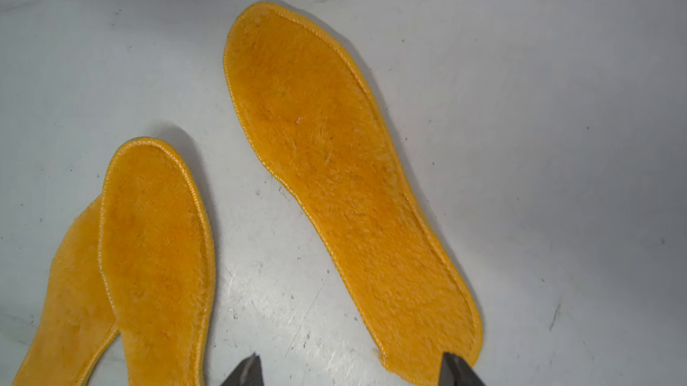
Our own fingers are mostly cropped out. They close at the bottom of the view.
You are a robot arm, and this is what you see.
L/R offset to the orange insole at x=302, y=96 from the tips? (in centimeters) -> 3.2 cm to the left
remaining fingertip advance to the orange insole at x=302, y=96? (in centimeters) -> ~12.8 cm
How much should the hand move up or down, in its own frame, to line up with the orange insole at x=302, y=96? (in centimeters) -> 5.9 cm up
